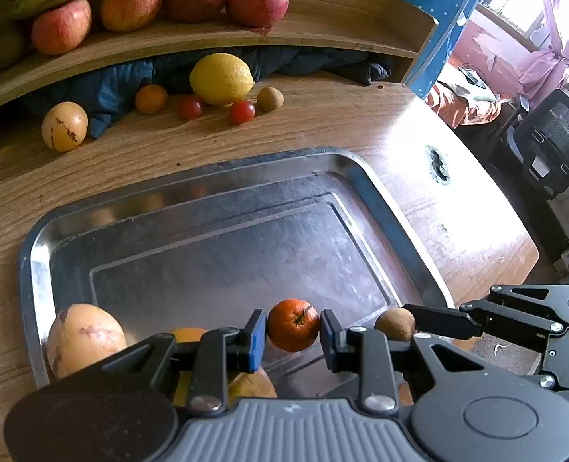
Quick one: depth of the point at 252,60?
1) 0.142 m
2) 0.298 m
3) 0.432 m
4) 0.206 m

2

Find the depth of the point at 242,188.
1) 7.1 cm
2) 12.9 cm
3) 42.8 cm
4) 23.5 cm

4

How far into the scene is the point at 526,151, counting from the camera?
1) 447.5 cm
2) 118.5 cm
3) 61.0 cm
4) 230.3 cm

2

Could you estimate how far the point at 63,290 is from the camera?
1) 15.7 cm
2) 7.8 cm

1

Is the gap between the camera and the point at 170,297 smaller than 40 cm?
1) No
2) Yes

2

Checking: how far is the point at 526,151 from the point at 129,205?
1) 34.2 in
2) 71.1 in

2

